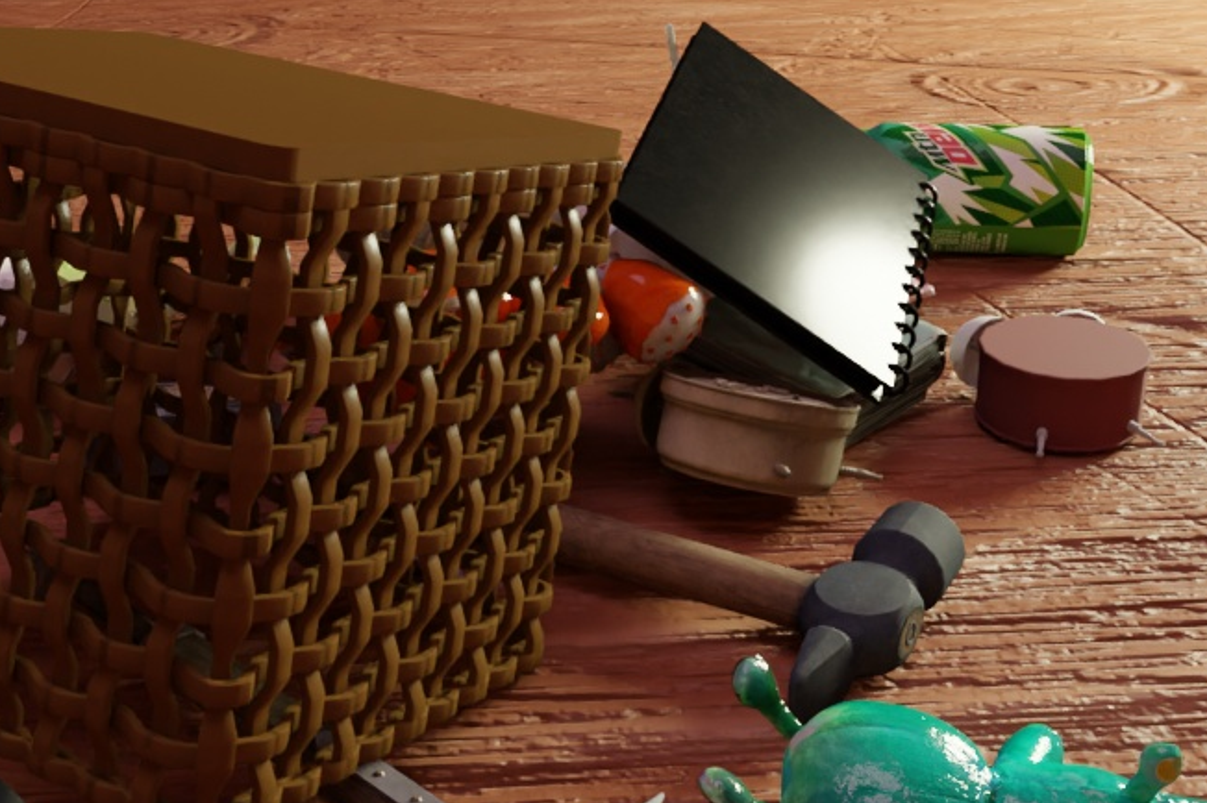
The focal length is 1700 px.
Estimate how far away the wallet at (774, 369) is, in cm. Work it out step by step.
Opposite edges: (656, 373), (940, 376)
Actual span across the view ~ 15.1 cm
Span in pixels = sqrt((940 - 656)**2 + (376 - 373)**2) = 284 px
Distance from the camera = focal length * actual span / span in pixels = 1700 * 15.1 / 284 = 90.4 cm
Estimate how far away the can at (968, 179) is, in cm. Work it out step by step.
Opposite edges: (867, 134), (1090, 140)
Actual span across the view ~ 14.4 cm
Span in pixels = sqrt((1090 - 867)**2 + (140 - 134)**2) = 223 px
Distance from the camera = focal length * actual span / span in pixels = 1700 * 14.4 / 223 = 109.8 cm
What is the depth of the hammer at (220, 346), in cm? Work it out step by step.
Opposite edges: (171, 242), (171, 465)
Actual span across the view ~ 12.7 cm
Span in pixels = 465 - 242 = 223 px
Distance from the camera = focal length * actual span / span in pixels = 1700 * 12.7 / 223 = 96.8 cm
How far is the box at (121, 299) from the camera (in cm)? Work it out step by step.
Opposite edges: (62, 297), (258, 252)
Actual span across the view ~ 11.3 cm
Span in pixels = sqrt((258 - 62)**2 + (297 - 252)**2) = 201 px
Distance from the camera = focal length * actual span / span in pixels = 1700 * 11.3 / 201 = 95.6 cm
